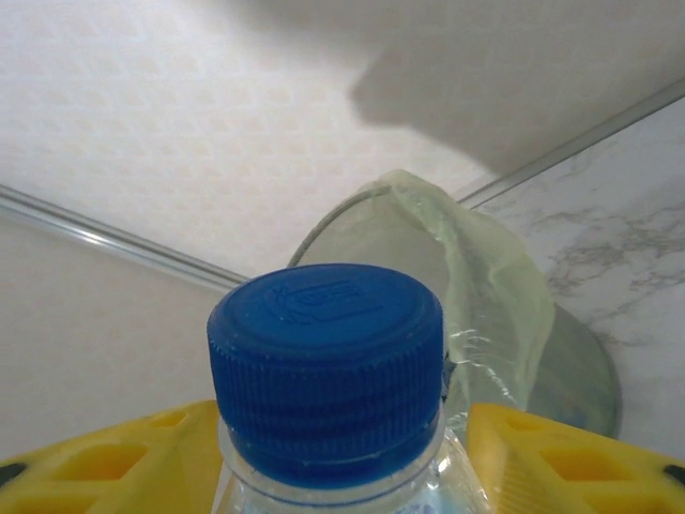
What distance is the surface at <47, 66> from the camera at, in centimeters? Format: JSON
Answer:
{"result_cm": 49.9}
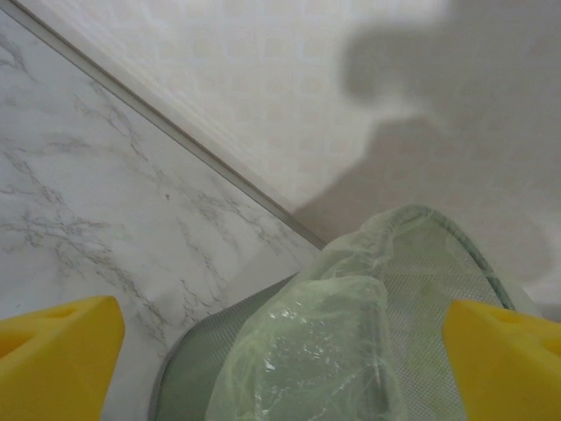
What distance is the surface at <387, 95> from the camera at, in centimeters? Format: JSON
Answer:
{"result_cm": 42.5}
